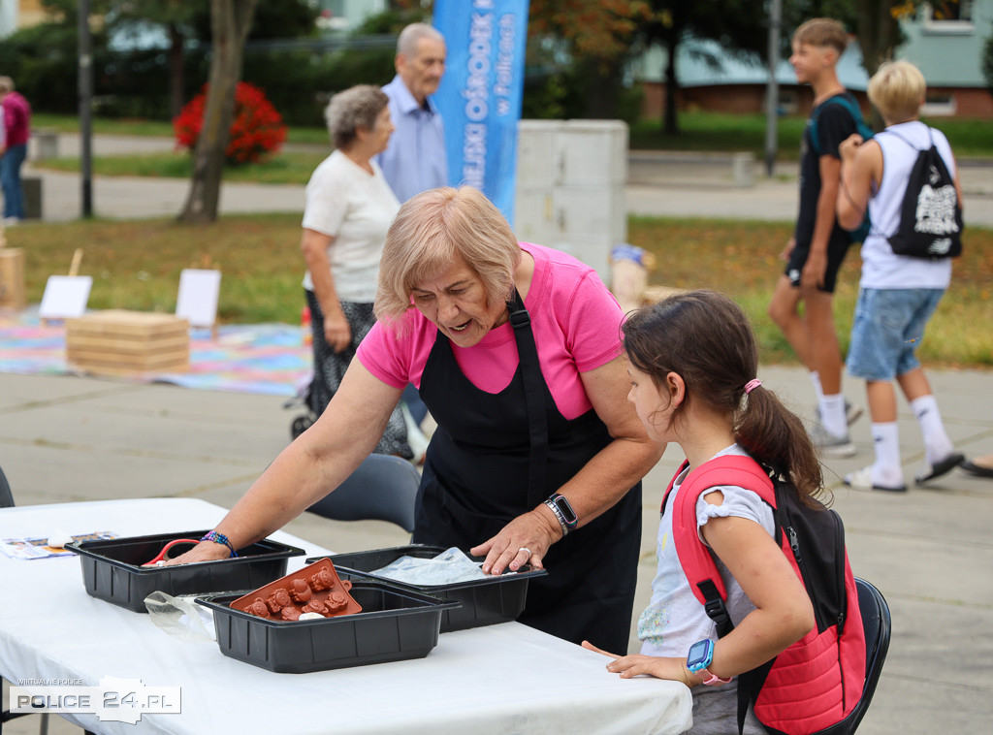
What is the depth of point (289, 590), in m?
2.123
